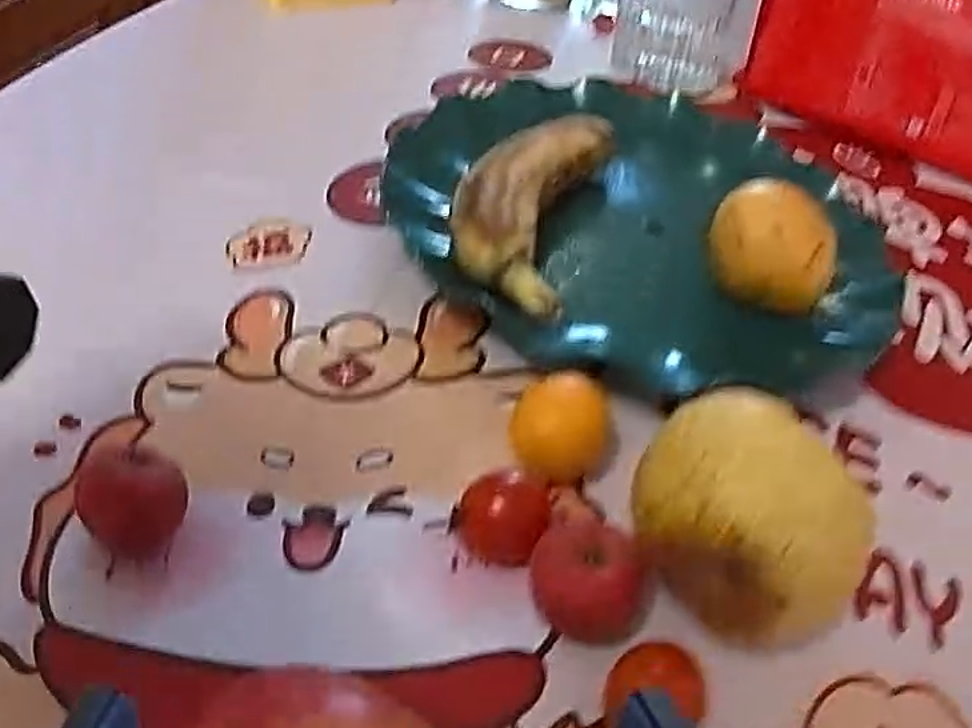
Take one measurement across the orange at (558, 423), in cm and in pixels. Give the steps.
Physical span ≈ 3.2 cm
Edge pixels: (519, 401), (607, 451)
Span in the image = sqrt((607 - 519)^2 + (451 - 401)^2) = 101 px
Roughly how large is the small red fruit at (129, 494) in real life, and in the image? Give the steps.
Physical span ≈ 3.1 cm
Edge pixels: (104, 546), (151, 452)
Span in the image = sqrt((151 - 104)^2 + (546 - 452)^2) = 105 px
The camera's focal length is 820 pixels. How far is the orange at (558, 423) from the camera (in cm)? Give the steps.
Distance = focal length * physical span / span in the image = 820 * 3.2 / 101 = 26.0 cm
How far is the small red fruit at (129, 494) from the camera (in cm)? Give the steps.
Distance = focal length * physical span / span in the image = 820 * 3.1 / 105 = 24.2 cm
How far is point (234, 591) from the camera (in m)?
0.239
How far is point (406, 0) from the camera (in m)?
0.561
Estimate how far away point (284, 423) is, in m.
0.280
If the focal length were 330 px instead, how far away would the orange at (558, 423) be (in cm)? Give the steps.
Distance = focal length * physical span / span in the image = 330 * 3.2 / 101 = 10.5 cm
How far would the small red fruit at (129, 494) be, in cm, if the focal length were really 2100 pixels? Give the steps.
Distance = focal length * physical span / span in the image = 2100 * 3.1 / 105 = 62.0 cm
